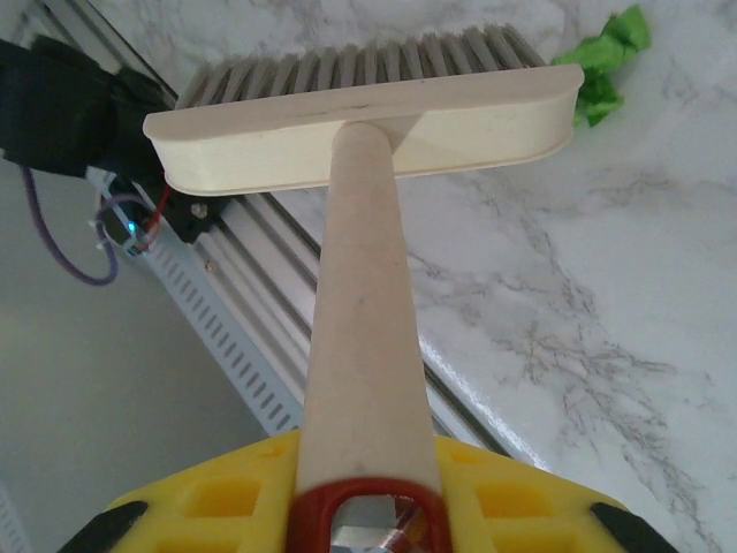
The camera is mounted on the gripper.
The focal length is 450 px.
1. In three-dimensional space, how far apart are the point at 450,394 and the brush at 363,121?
20.5 cm.
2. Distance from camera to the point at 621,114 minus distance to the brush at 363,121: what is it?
11.4 cm.
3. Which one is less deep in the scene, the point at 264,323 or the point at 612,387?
The point at 612,387.
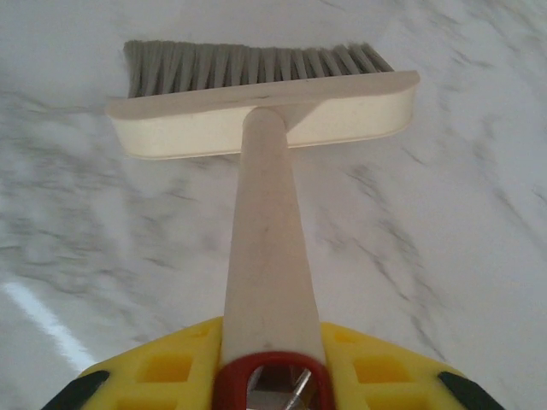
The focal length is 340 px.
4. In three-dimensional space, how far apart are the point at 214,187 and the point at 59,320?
10.8 cm.
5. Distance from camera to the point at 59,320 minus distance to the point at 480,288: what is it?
-3.1 cm.
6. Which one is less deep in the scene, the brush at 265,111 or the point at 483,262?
The brush at 265,111.
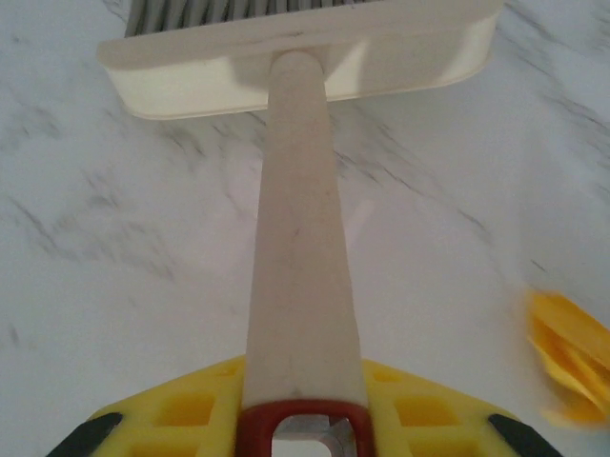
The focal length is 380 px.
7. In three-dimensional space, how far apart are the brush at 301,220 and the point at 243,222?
7.3 cm.
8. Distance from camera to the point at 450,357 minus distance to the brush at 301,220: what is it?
5.5 cm.
